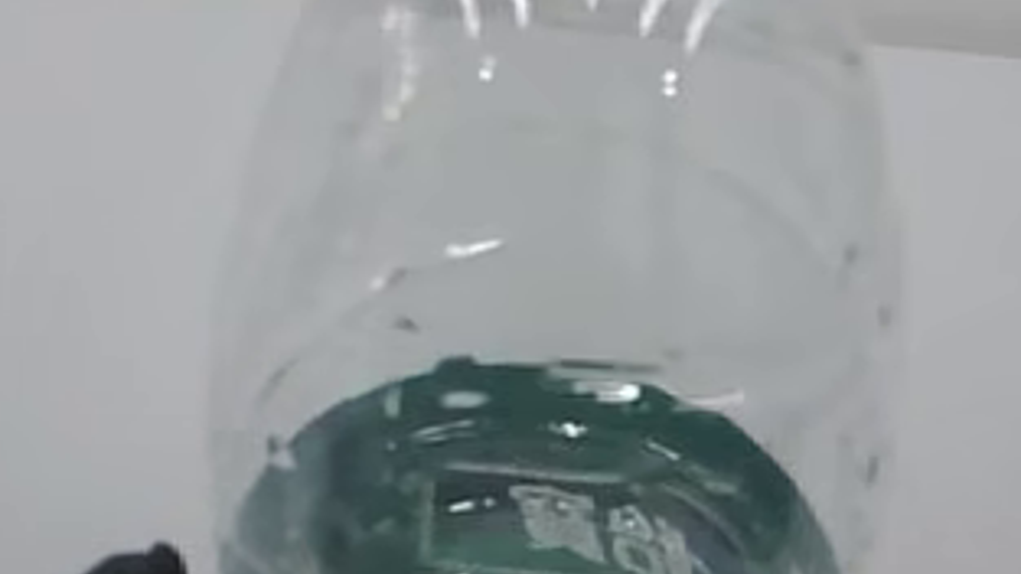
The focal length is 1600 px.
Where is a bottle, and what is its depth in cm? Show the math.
Position in the image: (559, 311)
Opposite edges: (220, 329), (892, 329)
Size in pixels = 892 − 220 = 672 px
Actual size ≈ 13.1 cm
Depth = focal length × actual size / size in pixels = 1600 × 13.1 / 672 = 31.2 cm
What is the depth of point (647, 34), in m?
0.416
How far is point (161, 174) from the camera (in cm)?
34.4
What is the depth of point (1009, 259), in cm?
34.4
